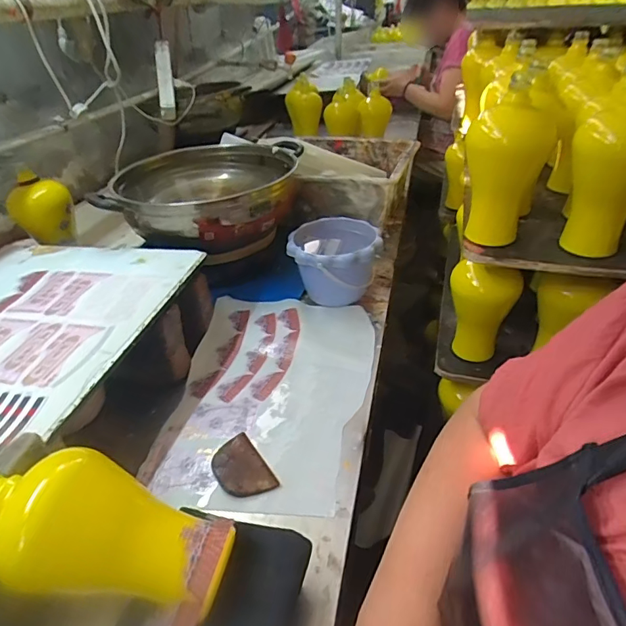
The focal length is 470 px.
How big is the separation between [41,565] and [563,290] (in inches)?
27.36

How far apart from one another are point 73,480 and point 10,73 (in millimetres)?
1192

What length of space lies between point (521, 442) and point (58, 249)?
31.55 inches

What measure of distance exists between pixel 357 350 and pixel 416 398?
0.634 meters

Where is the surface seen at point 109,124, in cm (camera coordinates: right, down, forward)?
(-73.1, -67.7, 168.6)

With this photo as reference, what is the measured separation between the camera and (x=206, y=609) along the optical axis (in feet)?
1.156

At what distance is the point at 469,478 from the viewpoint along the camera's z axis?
1.311ft

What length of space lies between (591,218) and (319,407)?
16.47 inches

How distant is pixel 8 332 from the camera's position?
61.8cm

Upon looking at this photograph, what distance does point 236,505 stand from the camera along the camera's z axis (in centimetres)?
52.2

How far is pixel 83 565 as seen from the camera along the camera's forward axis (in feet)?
1.135

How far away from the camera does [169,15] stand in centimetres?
129.6

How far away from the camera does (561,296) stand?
2.245 ft

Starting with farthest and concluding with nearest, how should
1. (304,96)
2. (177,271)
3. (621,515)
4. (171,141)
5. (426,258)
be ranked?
(304,96) > (426,258) > (171,141) > (177,271) > (621,515)

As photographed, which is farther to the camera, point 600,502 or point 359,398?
point 359,398

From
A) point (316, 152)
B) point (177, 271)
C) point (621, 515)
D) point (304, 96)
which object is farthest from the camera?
point (304, 96)

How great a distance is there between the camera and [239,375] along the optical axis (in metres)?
0.717

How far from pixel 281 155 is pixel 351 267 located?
39.5 centimetres

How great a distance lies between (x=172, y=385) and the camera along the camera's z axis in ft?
2.245

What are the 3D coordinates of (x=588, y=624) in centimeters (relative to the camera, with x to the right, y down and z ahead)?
(12.3, 13.9, 21.0)

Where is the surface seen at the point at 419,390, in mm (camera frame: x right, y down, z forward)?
(299, 218, 1314)

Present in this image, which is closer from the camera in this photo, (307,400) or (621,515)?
(621,515)

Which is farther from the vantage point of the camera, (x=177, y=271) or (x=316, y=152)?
(x=316, y=152)
